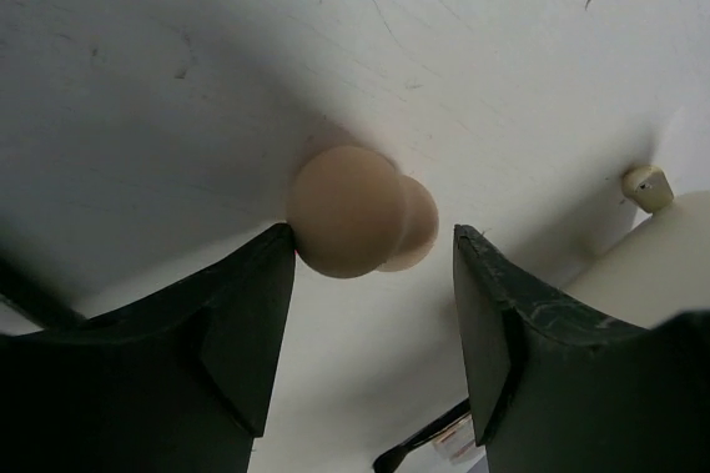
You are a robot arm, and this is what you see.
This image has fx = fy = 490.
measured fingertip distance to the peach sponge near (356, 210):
1.5 cm.
